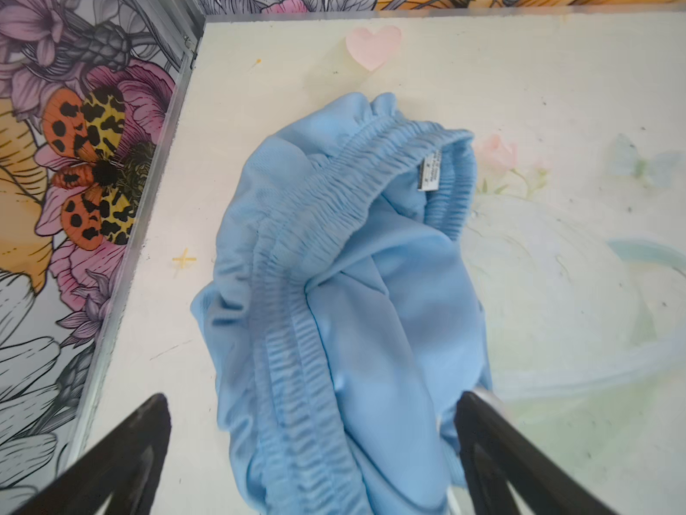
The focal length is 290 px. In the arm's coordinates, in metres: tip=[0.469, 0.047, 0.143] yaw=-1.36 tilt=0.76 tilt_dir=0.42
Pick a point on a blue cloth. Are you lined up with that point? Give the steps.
Blue cloth: pixel (343, 403)
Spot straight below the gripper: (330, 390)
Gap right in the image ≈ 0.006 m
Gap up in the image ≈ -0.005 m
Image right, in the arm's axes = (cos(yaw), sin(yaw)) = (cos(-1.36), sin(-1.36)) = (0.209, -0.978)
Image up, in the arm's axes = (-sin(yaw), cos(yaw)) = (0.978, 0.209)
Move = gap right × image right + gap up × image up = 0.006 × (0.209, -0.978) + (-0.005) × (0.978, 0.209) = (-0.004, -0.007) m
Target = tip + move = (0.469, 0.047) + (-0.004, -0.007) = (0.465, 0.040) m
Distance to move = √((-0.004)² + (-0.007)²) = 0.008 m
Lined up (within 0.02 m)? 0.008 < 0.02, so yes
